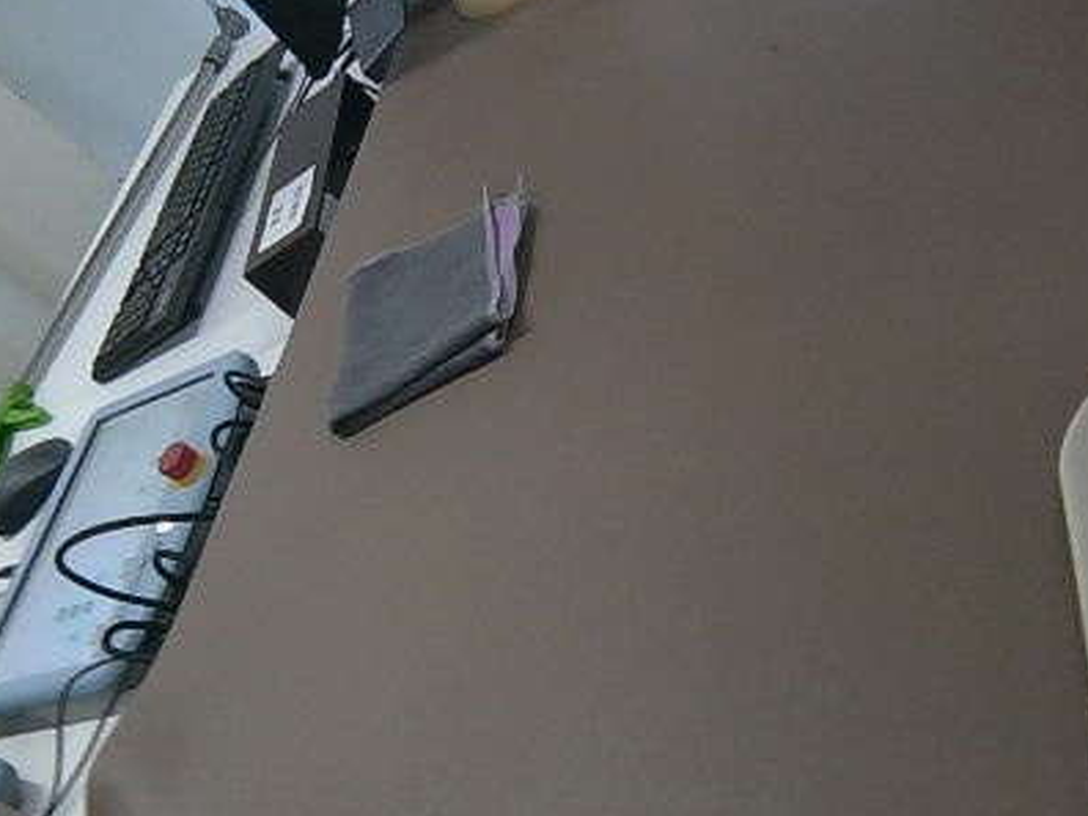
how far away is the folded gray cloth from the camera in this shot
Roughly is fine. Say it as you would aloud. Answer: Sixty-five centimetres.
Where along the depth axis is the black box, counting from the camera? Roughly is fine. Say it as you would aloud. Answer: Ninety-seven centimetres.
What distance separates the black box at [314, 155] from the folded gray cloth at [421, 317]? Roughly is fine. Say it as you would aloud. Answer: Thirty-eight centimetres.
